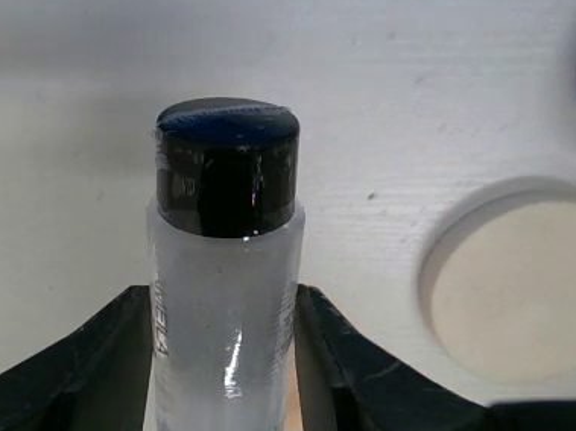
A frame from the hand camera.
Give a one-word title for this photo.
Grasp
What's the camera depth reading for point (61, 35)?
The range from the camera to point (61, 35) is 0.213m.
What's nearer the camera in this picture, point (522, 386) or the held vial located at (227, 331)?
From the camera's viewpoint, the closer of point (522, 386) and the held vial located at (227, 331) is the held vial located at (227, 331).
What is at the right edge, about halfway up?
It is a round, flat, cream-coloured object.
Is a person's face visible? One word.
No
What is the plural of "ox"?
It's "oxen".
